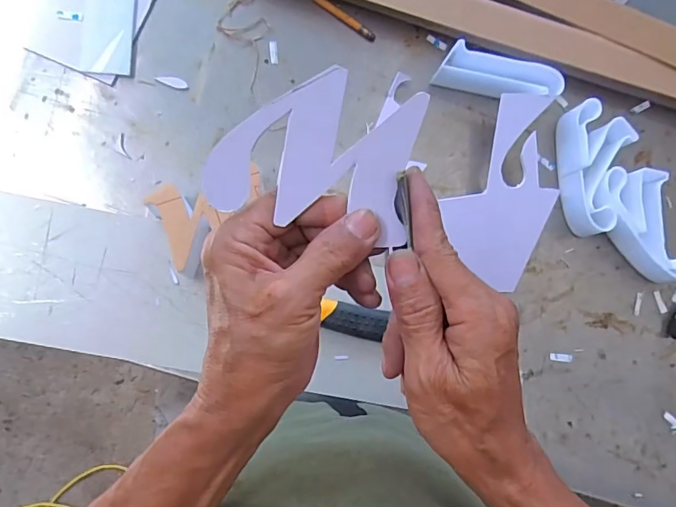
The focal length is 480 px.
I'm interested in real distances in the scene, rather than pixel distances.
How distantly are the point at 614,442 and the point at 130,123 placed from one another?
610 millimetres

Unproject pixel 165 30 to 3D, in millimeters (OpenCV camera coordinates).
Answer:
(-181, -234, 501)

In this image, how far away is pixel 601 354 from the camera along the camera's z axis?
1.701 feet

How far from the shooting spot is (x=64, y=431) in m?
1.16

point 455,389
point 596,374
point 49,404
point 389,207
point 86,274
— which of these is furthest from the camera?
point 49,404

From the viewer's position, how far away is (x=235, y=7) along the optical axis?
0.51 metres

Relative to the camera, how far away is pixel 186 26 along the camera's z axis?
0.50 m

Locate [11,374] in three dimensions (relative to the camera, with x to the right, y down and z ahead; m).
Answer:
(-0.784, 0.291, 1.143)

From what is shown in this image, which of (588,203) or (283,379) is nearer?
(283,379)

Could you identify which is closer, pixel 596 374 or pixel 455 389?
pixel 455 389

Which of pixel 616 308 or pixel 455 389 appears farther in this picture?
pixel 616 308

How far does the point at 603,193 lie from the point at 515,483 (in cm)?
36.1

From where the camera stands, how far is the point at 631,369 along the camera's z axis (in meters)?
0.52

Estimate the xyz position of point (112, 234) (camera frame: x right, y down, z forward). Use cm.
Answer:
(-22.5, -1.9, 47.4)

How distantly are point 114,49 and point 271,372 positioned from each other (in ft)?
1.39

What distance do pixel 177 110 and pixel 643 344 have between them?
56.0 centimetres

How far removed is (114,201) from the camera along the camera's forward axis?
0.48 meters

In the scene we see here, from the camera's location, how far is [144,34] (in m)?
0.50

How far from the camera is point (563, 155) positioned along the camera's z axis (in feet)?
1.70

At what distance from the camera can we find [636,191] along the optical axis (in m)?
0.50

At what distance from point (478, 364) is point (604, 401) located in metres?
0.38

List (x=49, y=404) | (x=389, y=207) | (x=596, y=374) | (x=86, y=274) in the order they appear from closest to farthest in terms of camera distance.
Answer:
1. (x=389, y=207)
2. (x=86, y=274)
3. (x=596, y=374)
4. (x=49, y=404)

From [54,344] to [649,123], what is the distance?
2.226 ft
